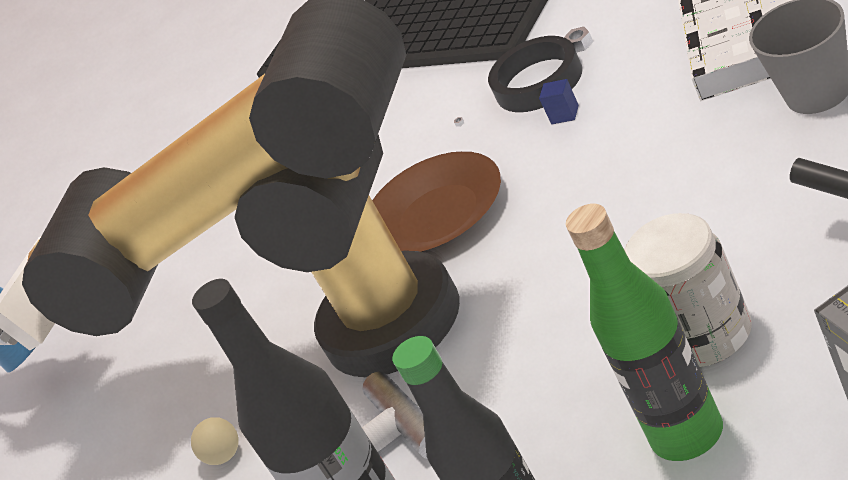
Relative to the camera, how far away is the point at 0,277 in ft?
6.242

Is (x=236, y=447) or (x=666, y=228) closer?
(x=666, y=228)

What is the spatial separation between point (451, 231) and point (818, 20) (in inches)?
15.68

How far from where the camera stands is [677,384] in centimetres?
122.3

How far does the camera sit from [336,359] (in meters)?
1.498

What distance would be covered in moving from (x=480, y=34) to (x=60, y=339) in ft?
1.856

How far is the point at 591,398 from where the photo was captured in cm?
136.1

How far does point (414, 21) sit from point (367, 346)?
56.2 cm

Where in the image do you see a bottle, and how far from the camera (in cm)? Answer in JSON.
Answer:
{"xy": [456, 421], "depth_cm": 114.7}

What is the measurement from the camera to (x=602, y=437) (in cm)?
132.3

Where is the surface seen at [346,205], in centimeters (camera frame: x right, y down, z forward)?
(-6.5, -2.9, 138.0)

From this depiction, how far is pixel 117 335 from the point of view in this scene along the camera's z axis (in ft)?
5.628

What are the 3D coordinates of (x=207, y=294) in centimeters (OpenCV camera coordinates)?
(-15.1, 3.8, 115.3)

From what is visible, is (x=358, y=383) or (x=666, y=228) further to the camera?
(x=358, y=383)

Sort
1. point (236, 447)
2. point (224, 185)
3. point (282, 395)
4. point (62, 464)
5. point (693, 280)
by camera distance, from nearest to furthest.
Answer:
point (282, 395) → point (693, 280) → point (224, 185) → point (236, 447) → point (62, 464)

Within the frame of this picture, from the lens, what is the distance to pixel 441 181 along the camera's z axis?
1669 mm

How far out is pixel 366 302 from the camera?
146.9cm

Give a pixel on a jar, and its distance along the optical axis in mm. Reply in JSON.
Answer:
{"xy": [694, 283], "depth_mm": 1276}

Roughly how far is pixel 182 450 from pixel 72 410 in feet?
0.578
